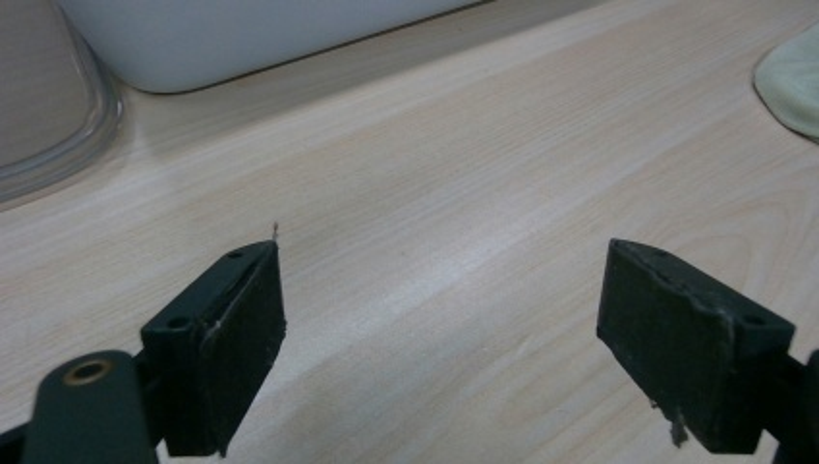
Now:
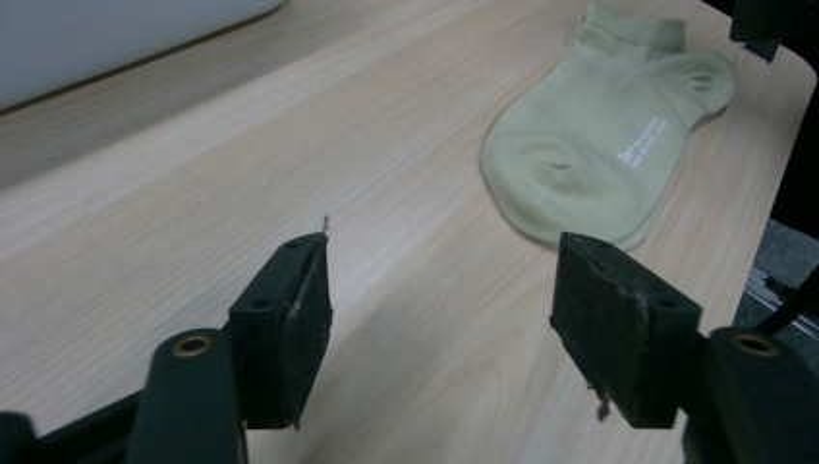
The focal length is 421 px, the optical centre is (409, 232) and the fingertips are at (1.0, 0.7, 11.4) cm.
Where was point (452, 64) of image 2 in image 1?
[719, 17]
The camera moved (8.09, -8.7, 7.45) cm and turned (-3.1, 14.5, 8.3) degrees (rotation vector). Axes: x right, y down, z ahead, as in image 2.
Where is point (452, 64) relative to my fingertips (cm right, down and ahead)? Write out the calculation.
Same point in image 1: (719, 17)
Lens distortion: small
Corrected for the turn = (719, 17) rotated by (3.1, -14.5, -8.3) degrees = (554, -14)
Disparity in x = 554 - 452 = 102 px
Pixels from centre = 554 - 409 = 145 px
Depth = (focal length × move right - pixels from centre × move ahead) / disparity = (421 × 8.09 - 145 × 7.45) / 102 = (3405.89 - 1080.25) / 102 = 2325.64 / 102 = 22.8 cm
Right of the camera = (x - centre x) × depth / focal length = (452 - 409) × 22.8 / 421 = 2.3 cm
Down from the camera = (y - centre y) × depth / focal length = (64 - 232) × 22.8 / 421 = -9.1 cm
From the fingertips = (right, down, depth) - fingertips = (2.3, -9.1, 22.8) - (1.0, 0.7, 11.4) = (1.3, -9.8, 11.4) cm
Between the fingers? no
